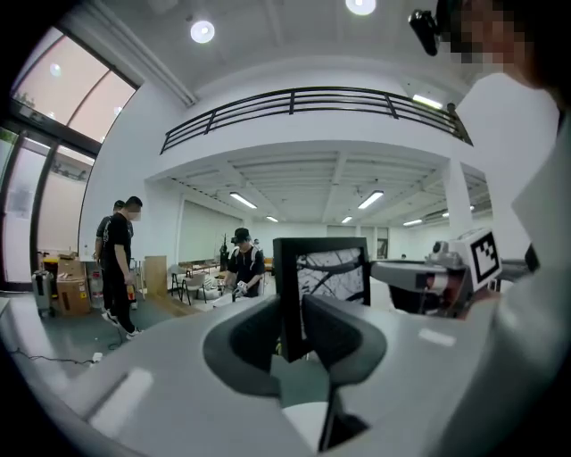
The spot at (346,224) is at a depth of 6.23 m.
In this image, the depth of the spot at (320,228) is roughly 6.15 m.
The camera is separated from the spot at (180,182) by 2.93 m.
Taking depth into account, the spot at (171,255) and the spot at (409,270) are 4.25 m apart.
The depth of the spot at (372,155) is 1.79 m.
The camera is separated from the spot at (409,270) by 0.13 m.
